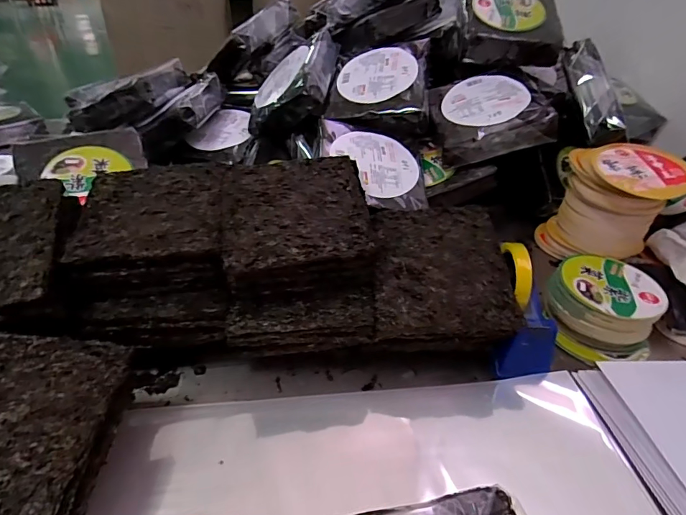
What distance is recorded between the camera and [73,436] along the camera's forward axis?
38.0 centimetres

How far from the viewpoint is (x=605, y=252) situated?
0.765m

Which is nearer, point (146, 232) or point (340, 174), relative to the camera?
point (146, 232)

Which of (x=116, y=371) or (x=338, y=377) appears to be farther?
(x=338, y=377)

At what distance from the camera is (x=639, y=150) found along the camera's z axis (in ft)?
2.399

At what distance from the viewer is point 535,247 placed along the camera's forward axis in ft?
2.904

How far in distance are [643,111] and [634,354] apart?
2.245ft

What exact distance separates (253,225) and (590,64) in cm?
70.7

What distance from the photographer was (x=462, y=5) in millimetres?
867

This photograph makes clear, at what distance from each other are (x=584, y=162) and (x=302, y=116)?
507 mm

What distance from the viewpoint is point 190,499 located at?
453mm

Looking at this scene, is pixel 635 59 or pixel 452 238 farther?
pixel 635 59

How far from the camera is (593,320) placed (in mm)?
592

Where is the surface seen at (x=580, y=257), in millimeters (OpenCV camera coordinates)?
(375, 1, 681)

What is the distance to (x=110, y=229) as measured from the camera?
0.538 meters

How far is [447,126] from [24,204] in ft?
2.162

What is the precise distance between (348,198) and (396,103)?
306mm

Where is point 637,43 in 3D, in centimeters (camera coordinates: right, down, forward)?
(75.1, -54.5, 110.1)

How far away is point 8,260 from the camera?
19.39 inches

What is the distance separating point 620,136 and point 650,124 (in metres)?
0.332

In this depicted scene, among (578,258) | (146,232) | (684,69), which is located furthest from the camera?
(684,69)

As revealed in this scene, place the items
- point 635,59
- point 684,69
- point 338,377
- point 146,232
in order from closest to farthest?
point 146,232
point 338,377
point 684,69
point 635,59

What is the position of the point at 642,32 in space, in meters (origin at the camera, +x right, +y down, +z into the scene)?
(0.751, -0.563, 1.083)
